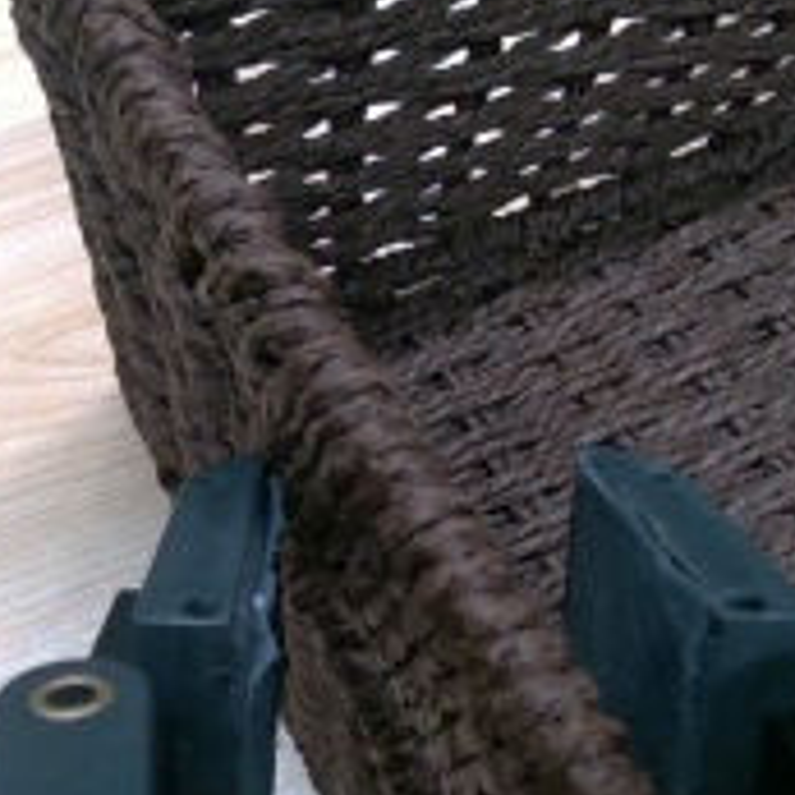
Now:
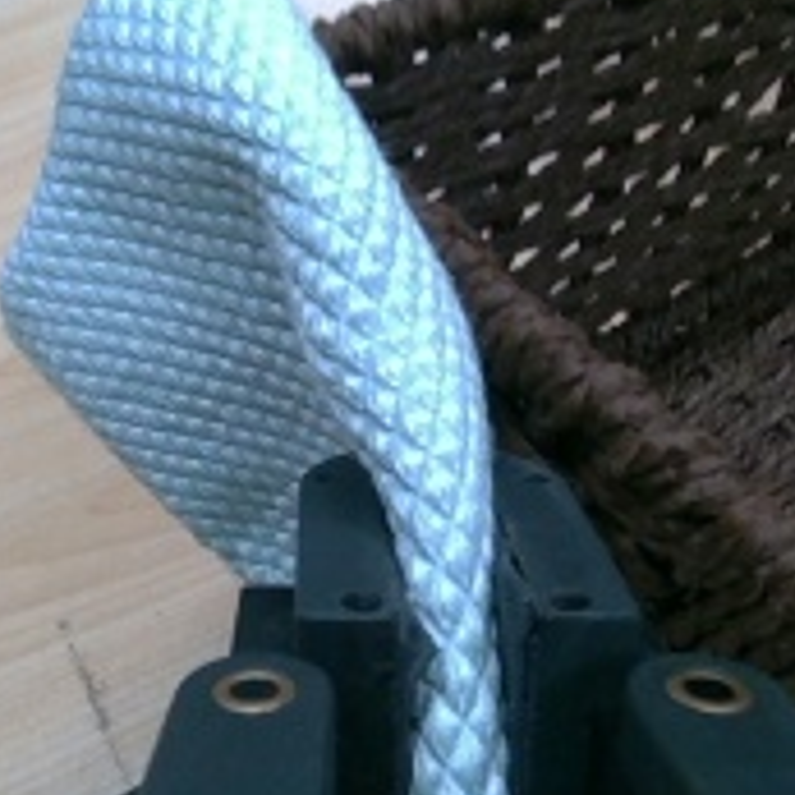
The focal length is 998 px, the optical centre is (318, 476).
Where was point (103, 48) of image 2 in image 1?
out of view
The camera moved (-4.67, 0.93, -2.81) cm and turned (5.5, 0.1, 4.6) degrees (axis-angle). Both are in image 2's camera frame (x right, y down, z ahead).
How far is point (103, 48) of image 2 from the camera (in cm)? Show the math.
Same point in image 1: out of view, so can't triangulate
Depth by eye ~ 9.5 cm
